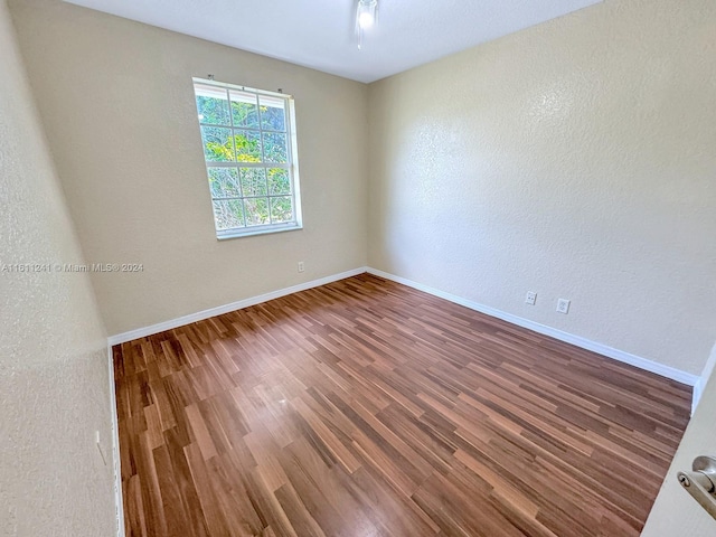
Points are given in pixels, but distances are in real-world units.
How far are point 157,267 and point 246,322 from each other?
2.96 feet

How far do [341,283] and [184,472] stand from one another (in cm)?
263

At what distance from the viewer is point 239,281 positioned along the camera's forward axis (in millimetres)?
3043

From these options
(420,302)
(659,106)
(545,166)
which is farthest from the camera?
(420,302)

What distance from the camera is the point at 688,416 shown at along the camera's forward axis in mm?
1687

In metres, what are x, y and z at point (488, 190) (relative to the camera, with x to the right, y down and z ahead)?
(1.23, -0.73, 2.72)

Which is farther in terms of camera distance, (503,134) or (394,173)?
(394,173)

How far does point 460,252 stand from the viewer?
121 inches

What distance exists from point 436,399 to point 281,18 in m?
2.83

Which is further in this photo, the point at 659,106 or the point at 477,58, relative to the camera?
the point at 477,58

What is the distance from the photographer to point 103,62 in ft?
6.70

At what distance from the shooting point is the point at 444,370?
6.88 ft

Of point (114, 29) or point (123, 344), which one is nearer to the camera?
point (114, 29)

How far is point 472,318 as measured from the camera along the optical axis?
2863mm

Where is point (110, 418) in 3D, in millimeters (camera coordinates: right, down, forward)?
(-1310, 796, 1523)

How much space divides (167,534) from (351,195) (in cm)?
337

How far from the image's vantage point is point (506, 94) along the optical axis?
96.0 inches

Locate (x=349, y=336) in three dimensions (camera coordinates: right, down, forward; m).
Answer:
(-0.07, 0.60, 2.55)

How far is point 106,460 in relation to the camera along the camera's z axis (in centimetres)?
120

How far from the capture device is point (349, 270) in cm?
405

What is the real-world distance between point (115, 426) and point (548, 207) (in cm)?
331

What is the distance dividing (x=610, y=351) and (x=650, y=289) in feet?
1.83

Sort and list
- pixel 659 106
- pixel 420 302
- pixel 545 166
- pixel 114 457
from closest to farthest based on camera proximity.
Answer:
pixel 114 457, pixel 659 106, pixel 545 166, pixel 420 302
